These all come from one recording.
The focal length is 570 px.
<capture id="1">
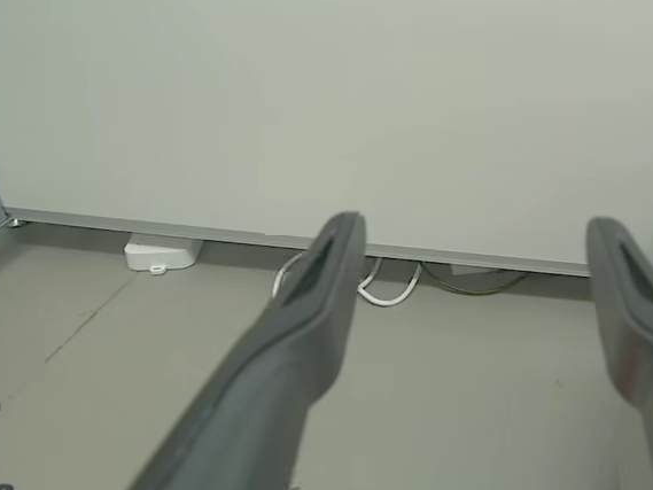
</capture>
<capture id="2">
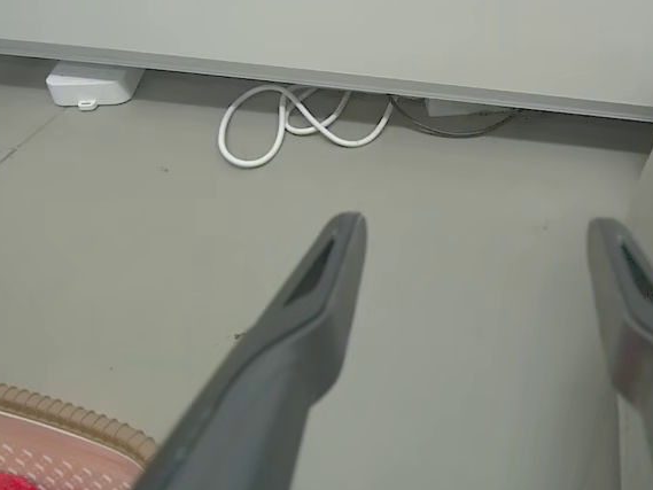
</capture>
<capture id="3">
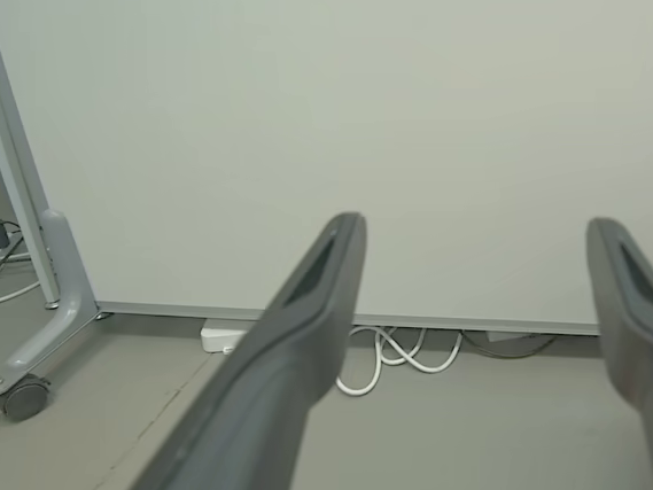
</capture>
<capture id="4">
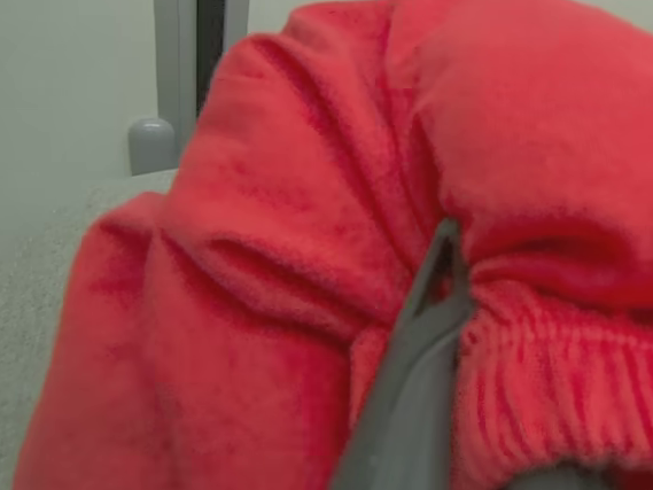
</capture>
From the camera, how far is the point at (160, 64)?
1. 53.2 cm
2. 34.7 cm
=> 1
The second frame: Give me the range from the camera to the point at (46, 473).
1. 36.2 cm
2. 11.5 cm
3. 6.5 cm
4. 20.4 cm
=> 1
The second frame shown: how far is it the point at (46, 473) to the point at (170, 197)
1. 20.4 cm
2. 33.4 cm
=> 2
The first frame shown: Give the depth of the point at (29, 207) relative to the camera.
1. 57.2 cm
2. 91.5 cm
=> 2
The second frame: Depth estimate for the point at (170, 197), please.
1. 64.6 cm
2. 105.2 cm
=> 1
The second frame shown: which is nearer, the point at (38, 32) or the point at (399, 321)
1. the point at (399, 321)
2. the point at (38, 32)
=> 1
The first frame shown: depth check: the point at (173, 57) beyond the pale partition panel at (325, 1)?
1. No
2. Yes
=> 2
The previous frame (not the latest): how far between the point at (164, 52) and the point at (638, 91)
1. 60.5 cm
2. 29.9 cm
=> 1
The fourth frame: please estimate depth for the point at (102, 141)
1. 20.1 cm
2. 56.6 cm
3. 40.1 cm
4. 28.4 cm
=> 2
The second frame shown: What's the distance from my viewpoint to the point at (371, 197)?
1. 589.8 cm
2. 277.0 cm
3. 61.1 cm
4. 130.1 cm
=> 3
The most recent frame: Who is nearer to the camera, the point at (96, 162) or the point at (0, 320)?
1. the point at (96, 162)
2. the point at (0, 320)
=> 2
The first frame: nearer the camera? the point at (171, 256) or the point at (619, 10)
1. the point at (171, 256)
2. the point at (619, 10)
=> 2
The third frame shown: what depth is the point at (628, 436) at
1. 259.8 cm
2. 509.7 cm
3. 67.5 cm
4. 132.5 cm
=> 3
